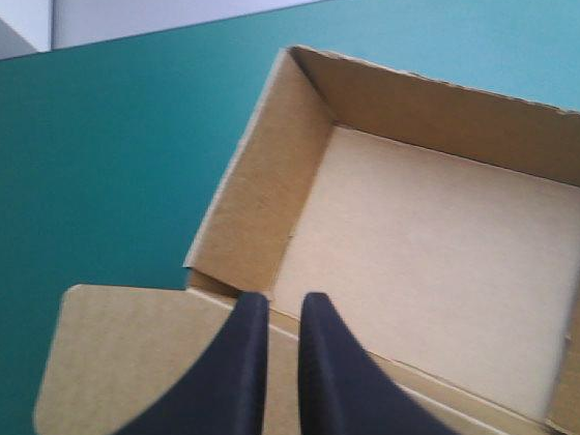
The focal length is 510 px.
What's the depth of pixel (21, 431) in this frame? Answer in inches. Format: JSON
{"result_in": 17.6}
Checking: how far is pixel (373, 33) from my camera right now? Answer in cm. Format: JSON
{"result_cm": 48.5}
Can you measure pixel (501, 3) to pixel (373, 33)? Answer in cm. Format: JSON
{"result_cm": 11.5}
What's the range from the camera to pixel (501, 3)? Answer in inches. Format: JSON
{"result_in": 18.2}
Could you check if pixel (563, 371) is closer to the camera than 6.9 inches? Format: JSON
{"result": false}
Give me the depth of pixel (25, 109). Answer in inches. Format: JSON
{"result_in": 22.1}
